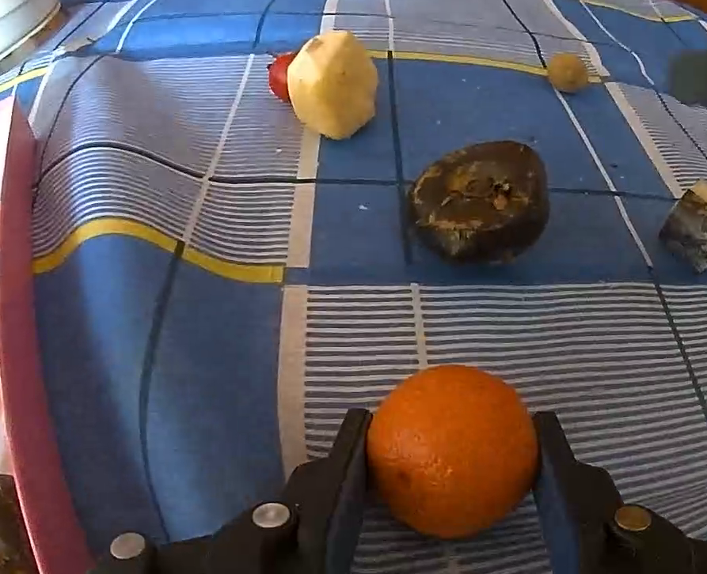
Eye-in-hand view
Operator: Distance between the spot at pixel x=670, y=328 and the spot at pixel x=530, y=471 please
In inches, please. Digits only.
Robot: 3.7
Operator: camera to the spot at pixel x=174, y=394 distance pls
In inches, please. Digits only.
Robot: 4.4
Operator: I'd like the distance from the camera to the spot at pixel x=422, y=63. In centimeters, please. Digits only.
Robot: 24.7
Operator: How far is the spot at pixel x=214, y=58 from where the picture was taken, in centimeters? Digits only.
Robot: 24.6
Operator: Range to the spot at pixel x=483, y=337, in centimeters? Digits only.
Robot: 14.5
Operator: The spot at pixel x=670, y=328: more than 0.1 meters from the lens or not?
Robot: yes
